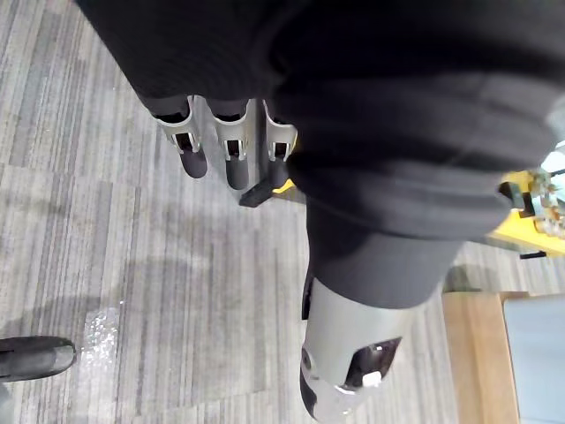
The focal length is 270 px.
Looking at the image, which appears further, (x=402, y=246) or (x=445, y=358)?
(x=445, y=358)

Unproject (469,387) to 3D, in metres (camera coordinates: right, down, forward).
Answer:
(0.726, 0.672, 1.069)

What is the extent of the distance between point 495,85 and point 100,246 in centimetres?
67.1

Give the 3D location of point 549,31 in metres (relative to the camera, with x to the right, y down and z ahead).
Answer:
(0.043, -0.031, 0.042)

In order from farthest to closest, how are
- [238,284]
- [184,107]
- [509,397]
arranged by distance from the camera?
1. [509,397]
2. [238,284]
3. [184,107]

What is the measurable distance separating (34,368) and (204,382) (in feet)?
0.99

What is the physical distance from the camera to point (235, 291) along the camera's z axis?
0.66 meters

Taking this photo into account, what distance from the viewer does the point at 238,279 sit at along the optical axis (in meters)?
0.67

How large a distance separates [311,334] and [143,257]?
588 millimetres

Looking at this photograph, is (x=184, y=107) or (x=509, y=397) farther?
(x=509, y=397)

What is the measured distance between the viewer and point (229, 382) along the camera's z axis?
61.2 centimetres

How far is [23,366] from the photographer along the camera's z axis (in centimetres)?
45.0

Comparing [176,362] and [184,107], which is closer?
[184,107]

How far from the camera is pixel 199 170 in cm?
18.8

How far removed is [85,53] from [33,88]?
0.460 ft

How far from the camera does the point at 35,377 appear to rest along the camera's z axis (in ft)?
1.53

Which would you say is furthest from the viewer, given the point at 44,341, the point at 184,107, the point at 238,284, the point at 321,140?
the point at 238,284

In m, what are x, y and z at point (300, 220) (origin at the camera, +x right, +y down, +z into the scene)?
(0.037, 0.002, 0.807)

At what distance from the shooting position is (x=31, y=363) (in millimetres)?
457

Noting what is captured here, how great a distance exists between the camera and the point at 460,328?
1134 mm

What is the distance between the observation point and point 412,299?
2.97 inches

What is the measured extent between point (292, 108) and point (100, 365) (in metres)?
0.66

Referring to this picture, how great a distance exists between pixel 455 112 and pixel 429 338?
1.18 meters
